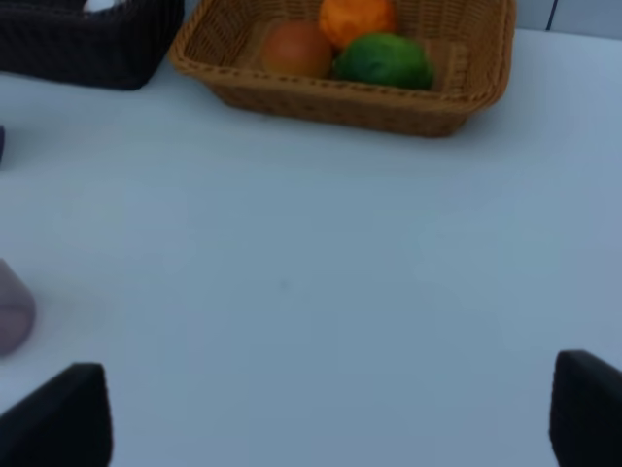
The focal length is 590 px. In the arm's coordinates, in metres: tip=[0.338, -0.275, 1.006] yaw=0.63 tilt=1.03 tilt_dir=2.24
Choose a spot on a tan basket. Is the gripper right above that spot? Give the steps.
Tan basket: at (340, 102)
Where the gripper would land: below the image
Error right in the image ≈ 0.020 m
Error up in the image ≈ 0.350 m
Image right, in the arm's axes = (cos(yaw), sin(yaw)) = (cos(0.63), sin(0.63)) = (0.808, 0.589)
Image up, in the arm's axes = (-sin(yaw), cos(yaw)) = (-0.589, 0.808)
Move = error right × image right + error up × image up = 0.020 × (0.808, 0.589) + 0.350 × (-0.589, 0.808) = (-0.190, 0.295) m
Target = tip + move = (0.338, -0.275) + (-0.190, 0.295) = (0.148, 0.020) m
Length of the move = √((-0.190)² + 0.295²) = 0.351 m
Lined up (within 0.02 m)? 0.351 ≥ 0.02, so no
